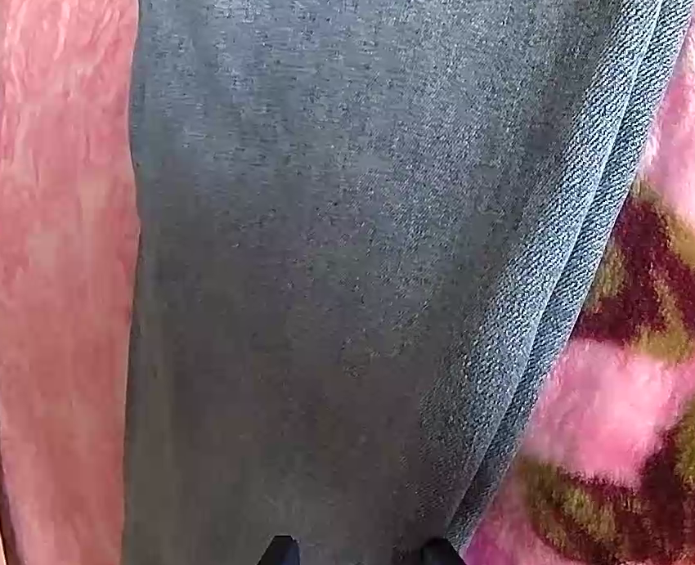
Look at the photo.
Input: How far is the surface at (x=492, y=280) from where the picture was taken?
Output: 11.4 centimeters
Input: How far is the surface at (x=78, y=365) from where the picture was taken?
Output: 41.0 centimeters
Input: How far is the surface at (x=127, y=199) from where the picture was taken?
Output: 33.0 centimeters
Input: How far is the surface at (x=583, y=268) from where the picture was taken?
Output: 11.0 centimeters
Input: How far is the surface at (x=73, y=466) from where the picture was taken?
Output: 44.5 centimeters
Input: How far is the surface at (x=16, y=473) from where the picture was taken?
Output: 61.3 centimeters
